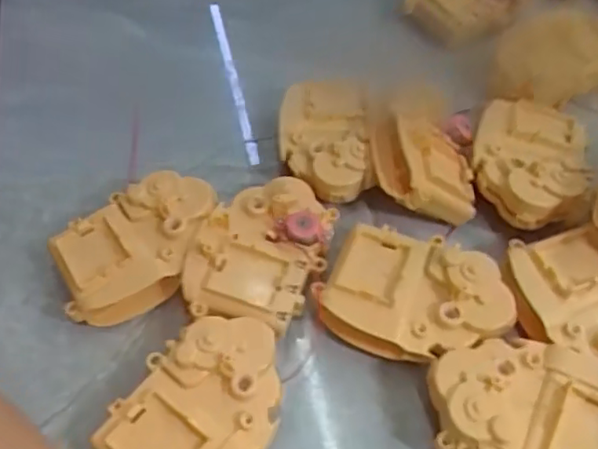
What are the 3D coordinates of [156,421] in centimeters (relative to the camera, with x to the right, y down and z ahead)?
(-6.9, 9.6, 29.8)

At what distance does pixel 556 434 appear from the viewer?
0.290 meters

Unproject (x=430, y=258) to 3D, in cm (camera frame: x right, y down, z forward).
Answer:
(7.4, 1.9, 34.7)

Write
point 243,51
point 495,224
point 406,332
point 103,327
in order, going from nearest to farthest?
1. point 406,332
2. point 103,327
3. point 495,224
4. point 243,51

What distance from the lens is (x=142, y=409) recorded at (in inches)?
11.78

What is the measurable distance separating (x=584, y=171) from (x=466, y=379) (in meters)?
0.162

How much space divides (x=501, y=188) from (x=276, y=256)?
145mm

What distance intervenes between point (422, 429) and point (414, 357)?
3.8 centimetres

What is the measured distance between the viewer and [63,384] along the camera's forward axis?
34.4 cm

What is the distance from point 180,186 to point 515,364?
0.688ft

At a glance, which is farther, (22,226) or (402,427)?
(22,226)

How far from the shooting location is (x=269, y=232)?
360 mm

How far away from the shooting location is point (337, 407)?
0.332m

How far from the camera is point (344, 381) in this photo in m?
0.341

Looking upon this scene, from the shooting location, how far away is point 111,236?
14.04 inches

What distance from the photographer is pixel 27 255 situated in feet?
1.261

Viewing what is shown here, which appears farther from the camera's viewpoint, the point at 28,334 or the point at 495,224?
the point at 495,224

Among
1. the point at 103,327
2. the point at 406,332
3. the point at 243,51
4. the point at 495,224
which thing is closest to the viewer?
the point at 406,332

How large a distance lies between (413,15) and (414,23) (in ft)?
0.041

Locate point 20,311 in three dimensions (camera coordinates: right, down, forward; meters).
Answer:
(-0.164, 0.051, 0.361)

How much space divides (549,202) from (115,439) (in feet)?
0.890

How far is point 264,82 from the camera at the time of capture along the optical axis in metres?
0.549
